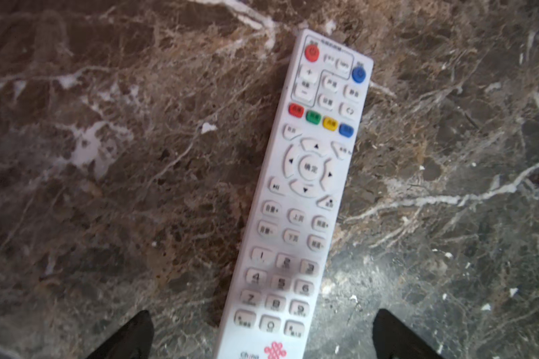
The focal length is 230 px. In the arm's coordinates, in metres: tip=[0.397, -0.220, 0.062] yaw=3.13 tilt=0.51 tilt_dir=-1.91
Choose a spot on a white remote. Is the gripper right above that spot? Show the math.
White remote: at (266, 320)
Where the gripper would land: (250, 295)
Gap right in the image ≈ 0.009 m
Gap up in the image ≈ -0.014 m
Image right, in the arm's axes = (cos(yaw), sin(yaw)) = (cos(3.13), sin(3.13)) = (-1.000, 0.012)
Image up, in the arm's axes = (-sin(yaw), cos(yaw)) = (-0.012, -1.000)
Move = gap right * image right + gap up * image up = 0.009 * (-1.000, 0.012) + (-0.014) * (-0.012, -1.000) = (-0.009, 0.014) m
Target = tip + move = (0.397, -0.220) + (-0.009, 0.014) = (0.388, -0.206) m
Distance to move = sqrt((-0.009)^2 + 0.014^2) = 0.017 m
Lined up (within 0.02 m)? 0.017 < 0.02, so yes
